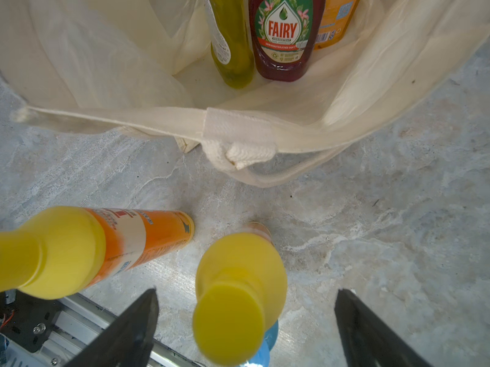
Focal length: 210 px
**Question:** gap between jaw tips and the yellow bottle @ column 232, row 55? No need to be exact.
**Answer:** 11 inches.

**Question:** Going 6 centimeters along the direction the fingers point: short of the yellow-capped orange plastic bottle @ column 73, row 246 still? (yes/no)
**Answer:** No.

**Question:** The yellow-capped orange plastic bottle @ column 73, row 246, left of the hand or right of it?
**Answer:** Left.

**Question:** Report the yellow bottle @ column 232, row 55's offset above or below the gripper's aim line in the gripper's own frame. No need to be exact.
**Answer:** Up 4 inches.

